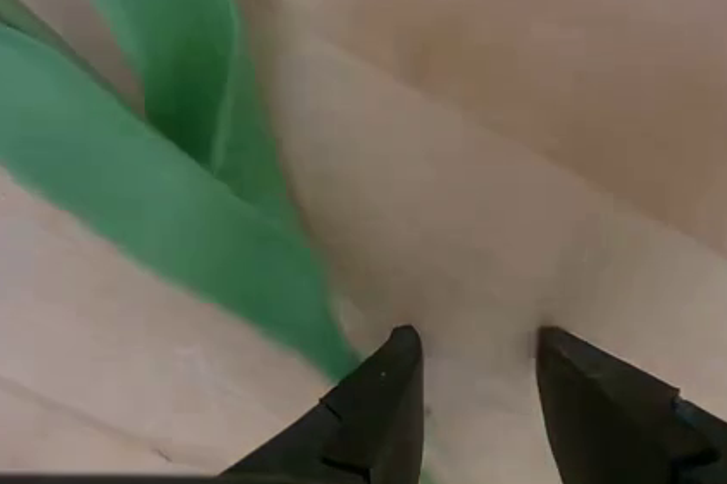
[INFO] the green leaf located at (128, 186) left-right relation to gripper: left
